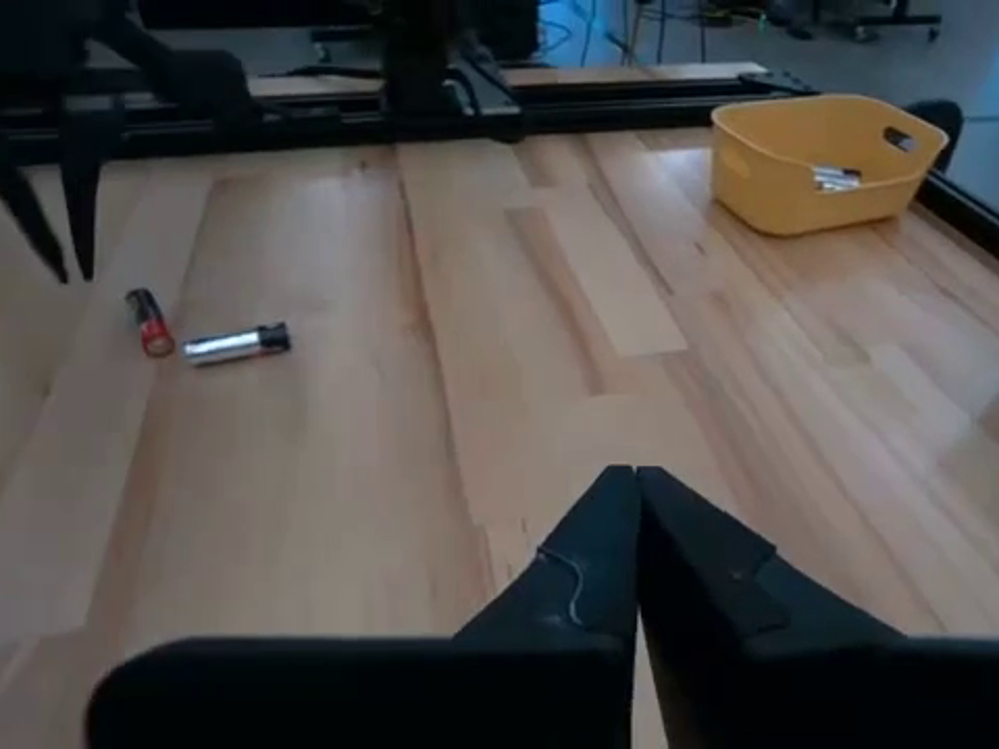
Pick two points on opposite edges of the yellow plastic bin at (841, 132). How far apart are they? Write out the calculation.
Physical size: about 15.8 cm
Edge pixels: (712, 165), (931, 165)
Size in the image = 931 - 712 = 219 px
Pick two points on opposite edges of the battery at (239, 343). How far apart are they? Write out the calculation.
Physical size: about 5.0 cm
Edge pixels: (184, 353), (288, 336)
Size in the image = sqrt((288 - 184)^2 + (353 - 336)^2) = 105 px
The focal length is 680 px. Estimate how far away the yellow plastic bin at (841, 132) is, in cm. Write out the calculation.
Distance from the camera = focal length * physical size / size in the image = 680 * 15.8 / 219 = 49.1 cm
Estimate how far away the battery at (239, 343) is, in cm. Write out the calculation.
Distance from the camera = focal length * physical size / size in the image = 680 * 5.0 / 105 = 32.4 cm
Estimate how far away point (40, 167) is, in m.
0.498
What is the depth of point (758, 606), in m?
0.062
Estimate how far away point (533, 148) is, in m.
0.570
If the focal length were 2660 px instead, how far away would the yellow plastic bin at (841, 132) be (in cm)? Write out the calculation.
Distance from the camera = focal length * physical size / size in the image = 2660 * 15.8 / 219 = 191.9 cm
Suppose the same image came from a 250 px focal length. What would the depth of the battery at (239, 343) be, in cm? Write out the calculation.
Distance from the camera = focal length * physical size / size in the image = 250 * 5.0 / 105 = 11.9 cm
